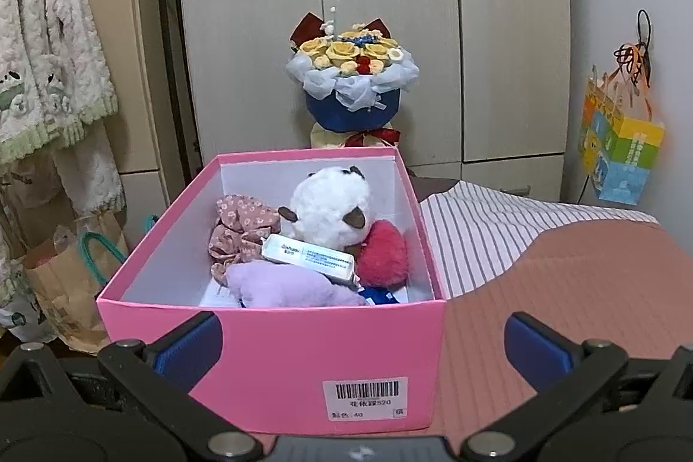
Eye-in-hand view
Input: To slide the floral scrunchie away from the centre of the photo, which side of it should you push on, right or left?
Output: right
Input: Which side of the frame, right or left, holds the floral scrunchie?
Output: left
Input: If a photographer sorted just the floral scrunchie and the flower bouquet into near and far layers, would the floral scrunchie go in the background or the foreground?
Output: the foreground
